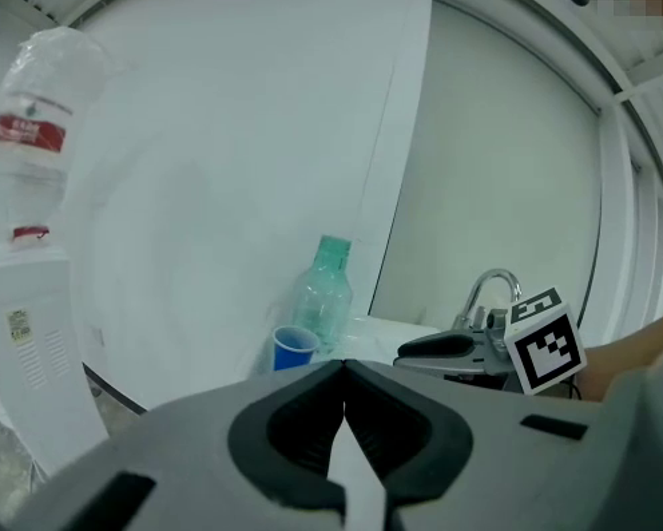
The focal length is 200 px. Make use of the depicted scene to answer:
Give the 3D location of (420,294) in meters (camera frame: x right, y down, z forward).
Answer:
(0.307, 0.103, 0.659)

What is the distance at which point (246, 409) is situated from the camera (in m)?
0.06

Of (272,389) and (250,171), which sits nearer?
(272,389)

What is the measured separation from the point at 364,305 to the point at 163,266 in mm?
629

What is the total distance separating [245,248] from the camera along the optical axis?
20.83 inches

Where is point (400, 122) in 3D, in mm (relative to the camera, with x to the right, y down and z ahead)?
(188, -400, 473)

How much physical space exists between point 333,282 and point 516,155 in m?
0.96

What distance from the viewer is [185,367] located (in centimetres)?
58.8

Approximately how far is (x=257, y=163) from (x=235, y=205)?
0.417 ft

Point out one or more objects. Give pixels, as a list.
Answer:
- cup [293, 347]
- white water dispenser [27, 308]

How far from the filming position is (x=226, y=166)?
50.3 centimetres

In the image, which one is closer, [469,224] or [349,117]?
[349,117]

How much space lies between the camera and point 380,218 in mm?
506

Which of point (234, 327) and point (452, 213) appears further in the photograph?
point (452, 213)

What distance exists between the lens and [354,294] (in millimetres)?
531

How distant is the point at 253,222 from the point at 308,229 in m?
0.15

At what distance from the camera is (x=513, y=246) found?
0.65 metres

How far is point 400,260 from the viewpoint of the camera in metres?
0.65
